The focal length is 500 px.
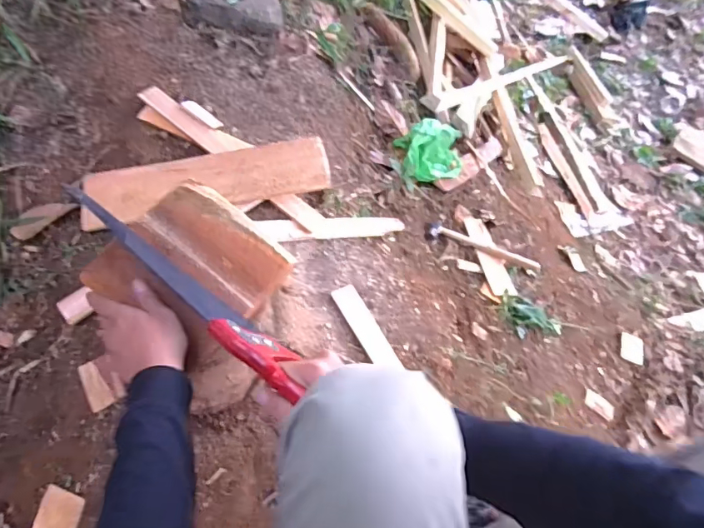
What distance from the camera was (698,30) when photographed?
2104 mm

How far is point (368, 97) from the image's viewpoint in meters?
1.16

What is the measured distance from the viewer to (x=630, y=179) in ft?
5.16

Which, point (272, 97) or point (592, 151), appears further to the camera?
point (592, 151)

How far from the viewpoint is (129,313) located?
20.48 inches

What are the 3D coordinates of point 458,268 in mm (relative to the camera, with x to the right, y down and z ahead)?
(217, 9, 1010)

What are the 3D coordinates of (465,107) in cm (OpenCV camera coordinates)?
(28.9, -40.0, 126.6)

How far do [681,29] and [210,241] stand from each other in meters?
2.37

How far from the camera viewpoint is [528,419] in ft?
2.90

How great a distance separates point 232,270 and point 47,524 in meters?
0.42

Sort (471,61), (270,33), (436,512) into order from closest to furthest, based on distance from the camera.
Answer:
(436,512) → (270,33) → (471,61)

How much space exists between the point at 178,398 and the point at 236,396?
8.66 inches

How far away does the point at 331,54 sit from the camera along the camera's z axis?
1122 millimetres

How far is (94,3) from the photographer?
35.22 inches

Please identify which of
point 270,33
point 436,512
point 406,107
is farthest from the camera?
point 406,107

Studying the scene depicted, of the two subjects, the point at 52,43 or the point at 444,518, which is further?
the point at 52,43

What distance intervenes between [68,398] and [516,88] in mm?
1423

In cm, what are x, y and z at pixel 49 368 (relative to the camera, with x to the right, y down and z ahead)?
(-43.9, 15.2, 72.3)

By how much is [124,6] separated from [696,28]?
2296 mm

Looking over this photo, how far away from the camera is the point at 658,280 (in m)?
1.31

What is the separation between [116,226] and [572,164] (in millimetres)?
1295

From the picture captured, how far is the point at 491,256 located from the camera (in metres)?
1.06

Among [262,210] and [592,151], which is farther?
[592,151]
